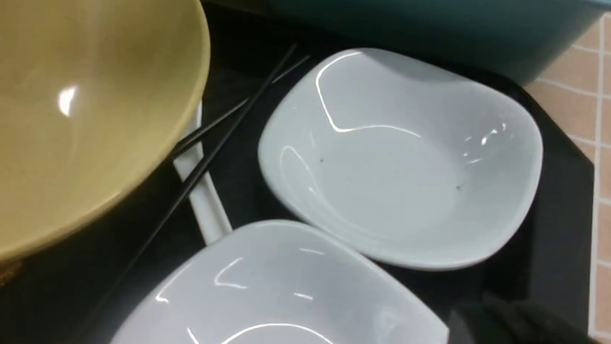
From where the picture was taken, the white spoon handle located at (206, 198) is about 0.341 m away.
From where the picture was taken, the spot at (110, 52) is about 0.339 m away.
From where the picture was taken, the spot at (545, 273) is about 0.308 m away.
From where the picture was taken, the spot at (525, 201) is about 0.324 m away.
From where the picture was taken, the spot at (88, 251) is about 0.319 m away.
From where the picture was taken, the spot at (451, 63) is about 0.420 m away.
